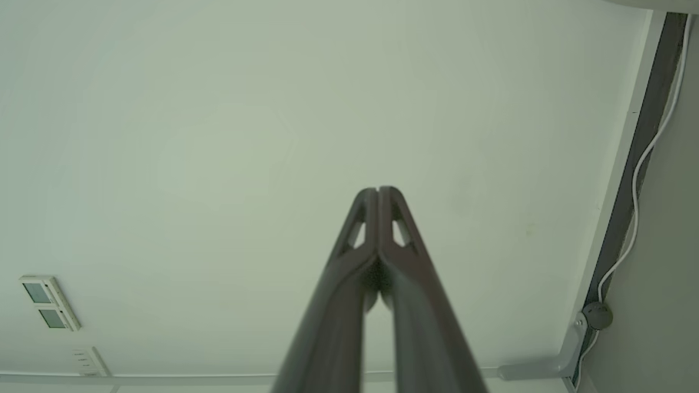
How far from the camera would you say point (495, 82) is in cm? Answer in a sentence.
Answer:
The camera is 55.4 cm from point (495, 82).
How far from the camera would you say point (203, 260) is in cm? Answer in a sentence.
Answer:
The camera is 74.2 cm from point (203, 260).
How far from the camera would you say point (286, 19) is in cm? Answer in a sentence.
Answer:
The camera is 51.4 cm from point (286, 19).
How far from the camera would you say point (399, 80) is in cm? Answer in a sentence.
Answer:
The camera is 55.6 cm from point (399, 80).
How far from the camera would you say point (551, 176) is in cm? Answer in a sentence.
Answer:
The camera is 63.6 cm from point (551, 176).
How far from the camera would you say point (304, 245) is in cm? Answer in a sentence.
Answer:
The camera is 72.0 cm from point (304, 245).
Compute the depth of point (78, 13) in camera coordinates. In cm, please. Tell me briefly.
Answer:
About 52.0 cm.
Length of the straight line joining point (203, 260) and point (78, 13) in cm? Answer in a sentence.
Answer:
It's about 45.0 cm.
